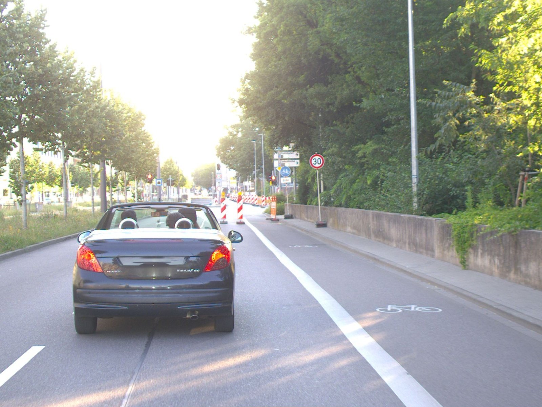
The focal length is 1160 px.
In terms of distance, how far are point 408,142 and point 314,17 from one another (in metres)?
6.93

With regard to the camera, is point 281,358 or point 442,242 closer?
point 281,358

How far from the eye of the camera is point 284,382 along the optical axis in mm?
9300

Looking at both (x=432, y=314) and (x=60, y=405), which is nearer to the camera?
(x=60, y=405)

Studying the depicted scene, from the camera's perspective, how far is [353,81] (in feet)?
148

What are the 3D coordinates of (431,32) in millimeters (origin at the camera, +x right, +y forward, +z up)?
(4242, 30625, 4476)

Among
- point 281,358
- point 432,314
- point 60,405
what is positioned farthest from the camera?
point 432,314

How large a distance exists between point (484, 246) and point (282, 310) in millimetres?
5749

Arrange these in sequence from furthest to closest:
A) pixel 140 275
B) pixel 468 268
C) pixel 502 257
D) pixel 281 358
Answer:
pixel 468 268, pixel 502 257, pixel 140 275, pixel 281 358

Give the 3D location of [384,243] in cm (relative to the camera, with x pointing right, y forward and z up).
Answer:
(297, 3052, -104)

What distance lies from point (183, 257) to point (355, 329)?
239cm

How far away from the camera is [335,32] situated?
3866cm

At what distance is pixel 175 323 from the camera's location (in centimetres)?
1127

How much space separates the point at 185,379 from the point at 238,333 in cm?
244

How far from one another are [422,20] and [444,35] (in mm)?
1171

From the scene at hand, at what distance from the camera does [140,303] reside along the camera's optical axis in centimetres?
1125

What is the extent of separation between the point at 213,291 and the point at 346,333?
170 centimetres

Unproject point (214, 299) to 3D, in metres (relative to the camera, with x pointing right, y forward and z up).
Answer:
(-0.55, 11.33, -0.93)

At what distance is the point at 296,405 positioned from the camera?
8242 millimetres

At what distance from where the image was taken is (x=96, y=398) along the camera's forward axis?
338 inches

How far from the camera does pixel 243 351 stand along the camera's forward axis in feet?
36.0

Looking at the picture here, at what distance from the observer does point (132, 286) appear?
11278 mm

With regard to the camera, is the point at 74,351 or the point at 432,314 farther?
the point at 432,314
